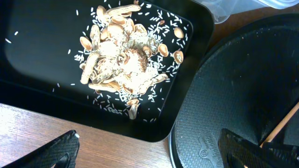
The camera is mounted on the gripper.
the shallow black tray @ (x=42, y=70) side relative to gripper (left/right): left
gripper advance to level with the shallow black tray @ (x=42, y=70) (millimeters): 123
